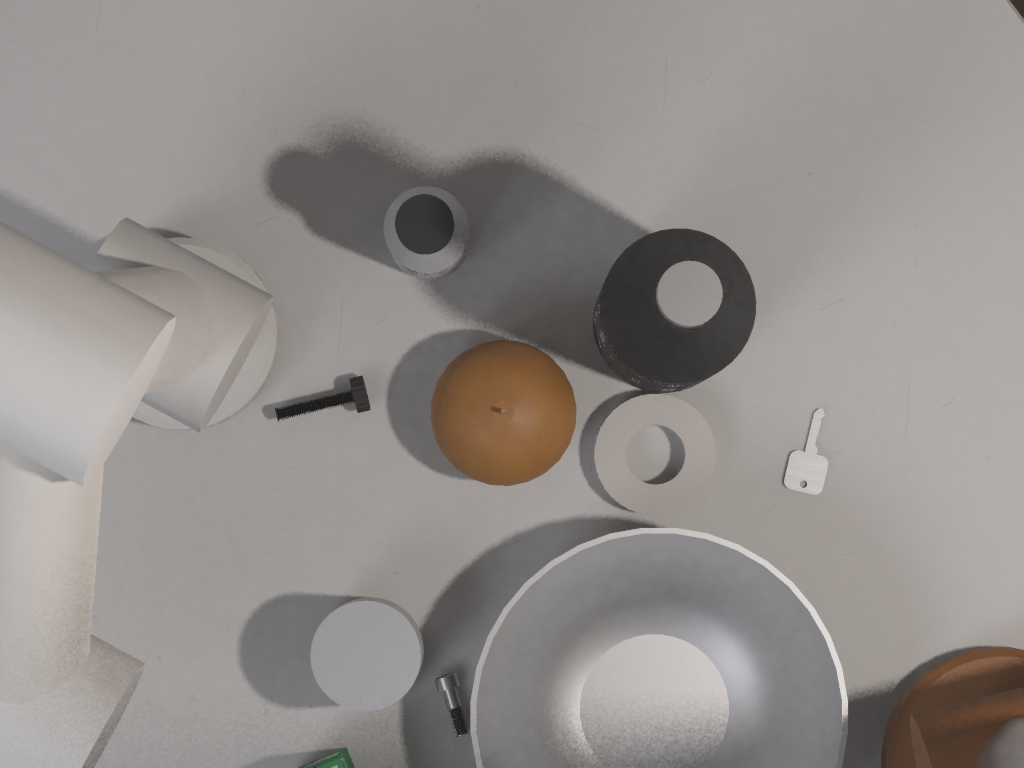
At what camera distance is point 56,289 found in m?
1.50

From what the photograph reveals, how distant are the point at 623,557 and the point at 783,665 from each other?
104mm

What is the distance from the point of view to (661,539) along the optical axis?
6.515ft

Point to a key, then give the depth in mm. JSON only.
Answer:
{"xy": [807, 463], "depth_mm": 2042}

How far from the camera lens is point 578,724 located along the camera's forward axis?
203.7 centimetres

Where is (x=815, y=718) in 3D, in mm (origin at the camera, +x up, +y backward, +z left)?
(-176, -2001, -160)

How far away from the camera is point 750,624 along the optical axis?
6.636ft

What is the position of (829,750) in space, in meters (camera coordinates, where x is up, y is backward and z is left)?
(-0.191, -1.984, -0.166)

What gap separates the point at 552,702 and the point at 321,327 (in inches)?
9.31

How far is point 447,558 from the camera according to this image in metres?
2.04

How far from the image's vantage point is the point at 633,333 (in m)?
1.84

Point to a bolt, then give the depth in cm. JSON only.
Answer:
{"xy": [327, 402], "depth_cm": 203.4}

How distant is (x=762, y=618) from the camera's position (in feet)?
6.61

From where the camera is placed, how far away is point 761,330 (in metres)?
2.05

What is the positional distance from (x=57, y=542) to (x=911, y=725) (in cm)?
53.2

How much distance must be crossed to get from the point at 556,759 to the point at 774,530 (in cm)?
17.0
